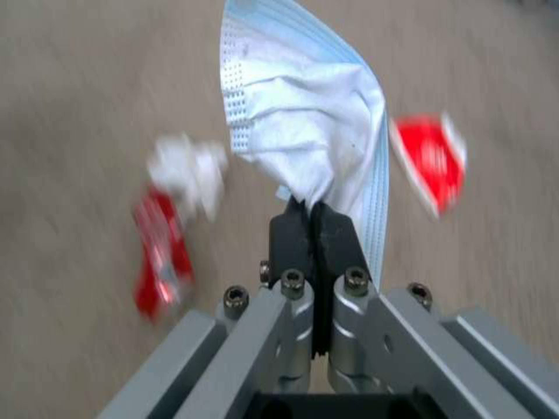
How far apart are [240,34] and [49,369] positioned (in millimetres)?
318

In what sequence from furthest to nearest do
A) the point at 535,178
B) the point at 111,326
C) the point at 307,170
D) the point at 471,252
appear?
1. the point at 535,178
2. the point at 471,252
3. the point at 111,326
4. the point at 307,170

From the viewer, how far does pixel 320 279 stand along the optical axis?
102 mm

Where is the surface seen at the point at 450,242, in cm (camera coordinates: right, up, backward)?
(29.2, -4.0, -48.4)

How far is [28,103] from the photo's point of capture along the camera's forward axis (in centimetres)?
42.4

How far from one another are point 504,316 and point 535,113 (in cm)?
58.0

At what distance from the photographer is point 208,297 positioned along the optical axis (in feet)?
1.158

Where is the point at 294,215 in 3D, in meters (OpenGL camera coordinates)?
(0.007, -0.001, -0.128)

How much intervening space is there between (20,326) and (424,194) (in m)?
0.590

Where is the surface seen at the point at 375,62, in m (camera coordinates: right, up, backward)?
(0.238, 0.277, -0.702)

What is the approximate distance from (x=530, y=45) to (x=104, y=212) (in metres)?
1.345

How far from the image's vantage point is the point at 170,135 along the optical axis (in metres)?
0.456

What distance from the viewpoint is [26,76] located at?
1.460 ft

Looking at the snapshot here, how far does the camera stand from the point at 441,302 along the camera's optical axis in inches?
16.66

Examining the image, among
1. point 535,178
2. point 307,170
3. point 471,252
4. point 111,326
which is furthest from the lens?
point 535,178

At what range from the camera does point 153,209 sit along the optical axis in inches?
13.05

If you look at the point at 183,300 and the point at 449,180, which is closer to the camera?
the point at 183,300

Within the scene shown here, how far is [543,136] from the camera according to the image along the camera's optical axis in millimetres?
723

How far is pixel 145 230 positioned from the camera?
31.7 cm

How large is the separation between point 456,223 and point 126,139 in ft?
1.859

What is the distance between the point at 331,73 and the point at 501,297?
1.588 feet

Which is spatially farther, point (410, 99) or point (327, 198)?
point (410, 99)

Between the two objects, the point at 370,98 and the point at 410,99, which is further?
the point at 410,99
